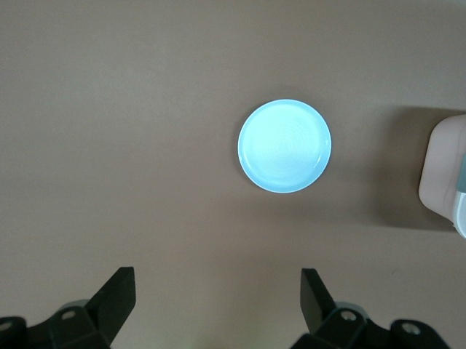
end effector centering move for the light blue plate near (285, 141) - 112 millimetres to the right, then 99 millimetres up
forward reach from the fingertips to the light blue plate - 419 millimetres
